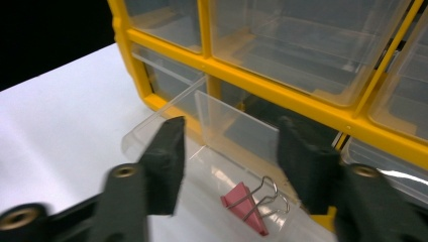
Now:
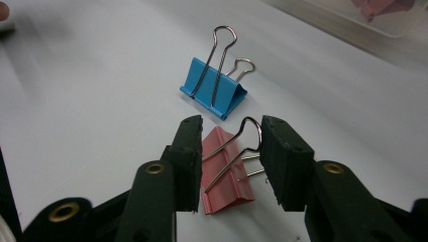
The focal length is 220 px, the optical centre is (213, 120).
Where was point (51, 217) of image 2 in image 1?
on the gripper
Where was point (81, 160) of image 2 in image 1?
out of view
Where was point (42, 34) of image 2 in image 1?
out of view
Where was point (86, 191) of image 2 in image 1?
out of view
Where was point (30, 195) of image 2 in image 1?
out of view
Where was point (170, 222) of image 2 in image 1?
on the gripper
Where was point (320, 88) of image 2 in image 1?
out of view
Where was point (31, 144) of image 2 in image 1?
out of view
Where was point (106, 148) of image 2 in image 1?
out of view
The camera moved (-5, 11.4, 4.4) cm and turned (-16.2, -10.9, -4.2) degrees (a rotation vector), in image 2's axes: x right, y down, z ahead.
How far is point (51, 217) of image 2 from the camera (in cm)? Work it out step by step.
Match in image 1: it moves with the camera, so can't triangulate
Estimated depth ≈ 5.3 cm
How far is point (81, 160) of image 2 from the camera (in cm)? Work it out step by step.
Match in image 1: out of view, so can't triangulate
Estimated depth ≈ 15.3 cm
